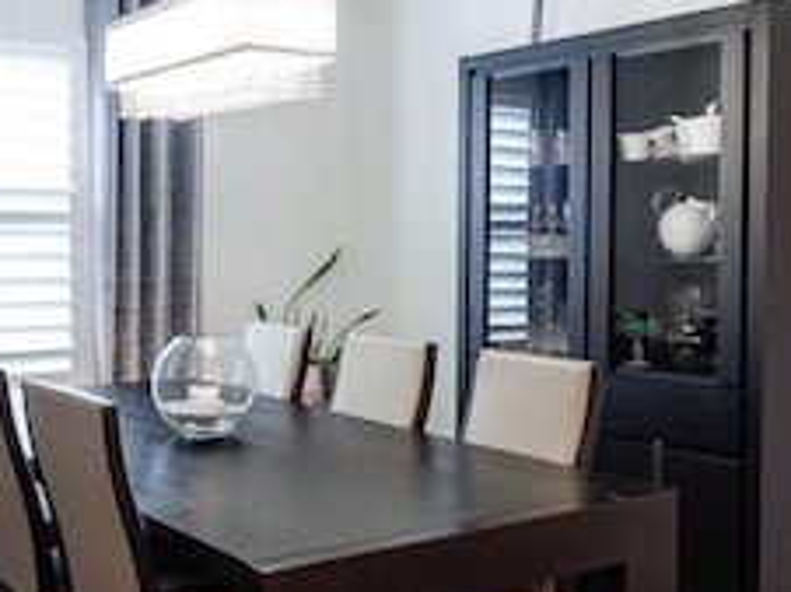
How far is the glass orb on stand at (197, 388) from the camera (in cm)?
290.4
